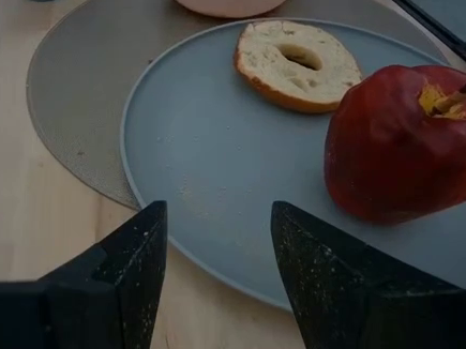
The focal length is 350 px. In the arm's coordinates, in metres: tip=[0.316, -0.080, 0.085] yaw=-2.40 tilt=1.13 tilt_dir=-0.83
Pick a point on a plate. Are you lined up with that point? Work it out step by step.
Plate: at (256, 156)
Going straight down, the gripper lands at: (217, 324)
Error right in the image: about 0.031 m
Error up in the image: about 0.105 m
Image right, in the arm's axes = (cos(yaw), sin(yaw)) = (cos(-2.40), sin(-2.40)) = (-0.737, -0.675)
Image up, in the arm's axes = (-sin(yaw), cos(yaw)) = (0.675, -0.737)
Move = error right * image right + error up * image up = 0.031 * (-0.737, -0.675) + 0.105 * (0.675, -0.737) = (0.048, -0.098) m
New position = tip + move = (0.316, -0.080) + (0.048, -0.098) = (0.364, -0.178) m
Length of the move = sqrt(0.048^2 + (-0.098)^2) = 0.109 m
Lined up (within 0.02 m)? 0.109 >= 0.02, so no
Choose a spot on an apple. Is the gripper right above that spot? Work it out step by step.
Apple: at (411, 146)
Going straight down, the gripper lands at: (217, 324)
Error right in the image: about 0.082 m
Error up in the image: about 0.043 m
Image right, in the arm's axes = (cos(yaw), sin(yaw)) = (cos(-2.40), sin(-2.40)) = (-0.737, -0.675)
Image up, in the arm's axes = (-sin(yaw), cos(yaw)) = (0.675, -0.737)
Move = error right * image right + error up * image up = 0.082 * (-0.737, -0.675) + 0.043 * (0.675, -0.737) = (-0.031, -0.087) m
New position = tip + move = (0.316, -0.080) + (-0.031, -0.087) = (0.285, -0.167) m
Length of the move = sqrt((-0.031)^2 + (-0.087)^2) = 0.092 m
Lined up (within 0.02 m)? 0.092 >= 0.02, so no
